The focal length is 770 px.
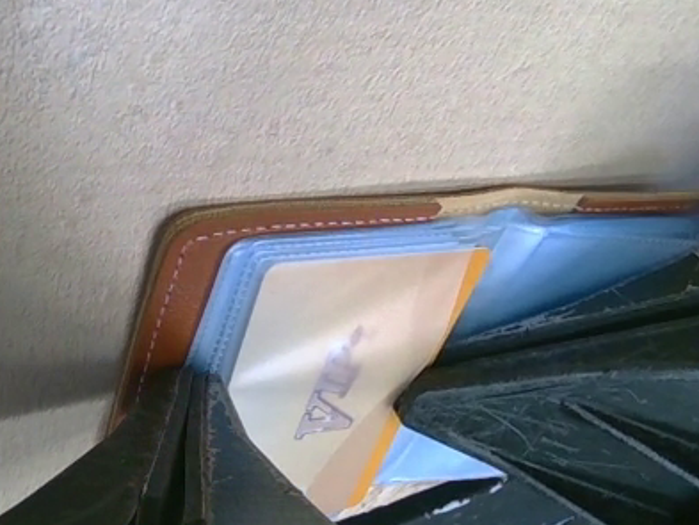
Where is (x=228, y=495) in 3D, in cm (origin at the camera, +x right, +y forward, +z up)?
(-1.4, 8.4, -2.6)

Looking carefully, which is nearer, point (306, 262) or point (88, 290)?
point (88, 290)

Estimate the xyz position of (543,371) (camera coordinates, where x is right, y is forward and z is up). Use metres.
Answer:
(0.041, 0.172, -0.023)

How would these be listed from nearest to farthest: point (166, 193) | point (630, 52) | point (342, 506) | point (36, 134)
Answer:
point (36, 134) < point (166, 193) < point (630, 52) < point (342, 506)

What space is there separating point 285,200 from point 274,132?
0.016 m

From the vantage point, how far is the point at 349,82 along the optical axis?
123mm

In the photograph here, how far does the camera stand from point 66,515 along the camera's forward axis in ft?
0.245

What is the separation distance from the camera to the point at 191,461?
0.094 m

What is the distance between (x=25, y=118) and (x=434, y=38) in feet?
0.221

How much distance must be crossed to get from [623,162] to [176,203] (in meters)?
0.118

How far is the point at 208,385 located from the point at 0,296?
0.039 metres

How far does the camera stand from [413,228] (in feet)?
0.500

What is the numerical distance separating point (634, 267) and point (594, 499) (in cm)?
6.2

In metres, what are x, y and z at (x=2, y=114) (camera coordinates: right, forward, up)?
(-0.044, 0.091, 0.019)

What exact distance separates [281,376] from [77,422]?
0.138ft

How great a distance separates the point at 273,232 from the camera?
0.132 m

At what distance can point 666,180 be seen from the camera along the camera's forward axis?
213mm

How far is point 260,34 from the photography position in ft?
0.350

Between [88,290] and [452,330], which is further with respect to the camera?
[452,330]

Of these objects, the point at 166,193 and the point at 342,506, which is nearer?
the point at 166,193

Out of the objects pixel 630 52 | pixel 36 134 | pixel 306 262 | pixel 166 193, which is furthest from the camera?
pixel 630 52

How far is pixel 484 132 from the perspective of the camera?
6.04 inches

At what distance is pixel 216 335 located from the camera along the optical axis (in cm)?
13.9
